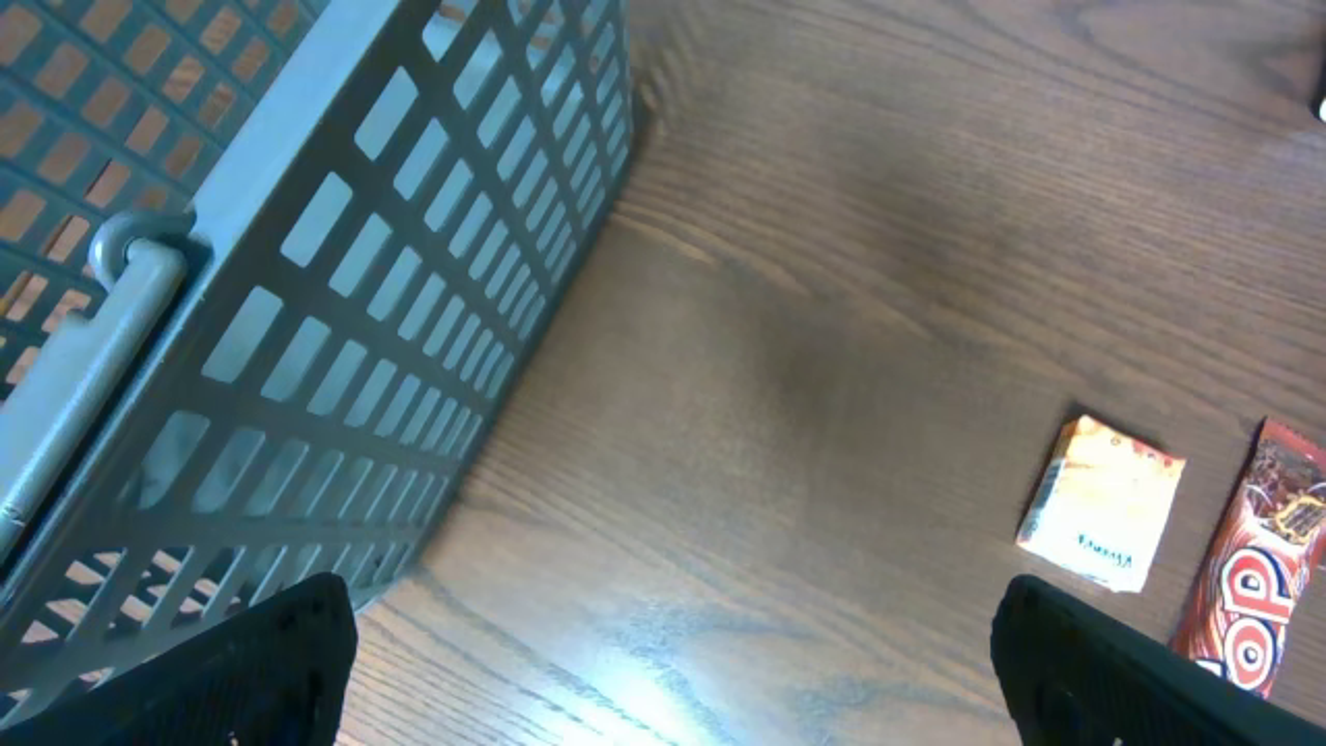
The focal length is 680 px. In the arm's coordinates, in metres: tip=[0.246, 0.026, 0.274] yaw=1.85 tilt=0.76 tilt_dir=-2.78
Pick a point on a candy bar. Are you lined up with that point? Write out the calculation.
Candy bar: pixel (1264, 556)
Where the gripper would land if lowered straight down: (707, 589)
Error right in the picture ≈ 0.271 m
Error up in the picture ≈ 0.017 m
Picture right, in the arm's axes = (cos(yaw), sin(yaw)) = (cos(1.85), sin(1.85)) = (-0.276, 0.961)
Picture up, in the arm's axes = (-sin(yaw), cos(yaw)) = (-0.961, -0.276)
Move = error right × picture right + error up × picture up = 0.271 × (-0.276, 0.961) + 0.017 × (-0.961, -0.276) = (-0.091, 0.256) m
New position = tip + move = (0.246, 0.026) + (-0.091, 0.256) = (0.155, 0.282) m
Length of the move = √((-0.091)² + 0.256²) = 0.272 m
Lined up (within 0.02 m)? 0.272 ≥ 0.02, so no
